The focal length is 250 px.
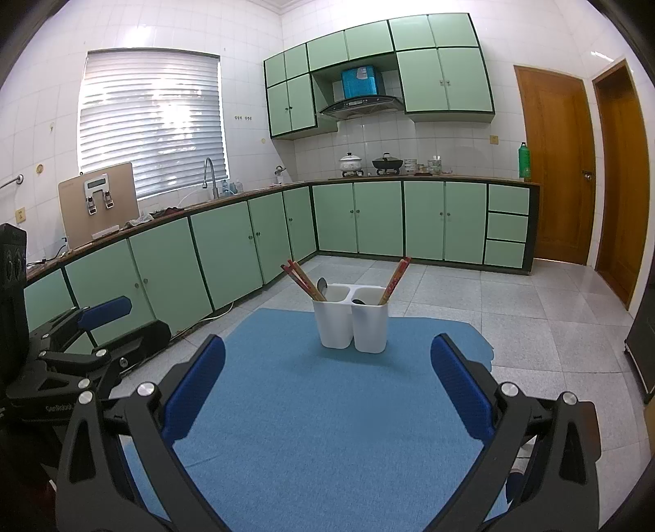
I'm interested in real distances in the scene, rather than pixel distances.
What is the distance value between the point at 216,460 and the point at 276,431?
113mm

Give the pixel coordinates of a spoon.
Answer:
(321, 286)

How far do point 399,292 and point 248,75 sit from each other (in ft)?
8.83

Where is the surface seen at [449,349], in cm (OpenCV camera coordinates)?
(5.2, 3.5, 9.4)

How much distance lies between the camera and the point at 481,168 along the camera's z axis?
78.55 inches

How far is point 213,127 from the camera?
191.3cm

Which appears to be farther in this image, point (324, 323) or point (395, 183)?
point (395, 183)

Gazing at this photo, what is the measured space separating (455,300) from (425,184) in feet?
3.16

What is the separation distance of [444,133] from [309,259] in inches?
75.17

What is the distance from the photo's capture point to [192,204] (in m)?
1.86

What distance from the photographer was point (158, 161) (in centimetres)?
154.7

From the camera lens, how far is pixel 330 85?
2.32 metres

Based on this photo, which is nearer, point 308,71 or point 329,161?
point 308,71

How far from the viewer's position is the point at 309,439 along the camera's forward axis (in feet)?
1.04

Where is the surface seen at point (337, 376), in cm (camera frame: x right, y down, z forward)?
(1.8, 20.6, 44.1)

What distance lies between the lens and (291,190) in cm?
219.6

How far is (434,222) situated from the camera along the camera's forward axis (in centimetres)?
196.1

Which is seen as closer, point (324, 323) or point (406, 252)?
point (324, 323)
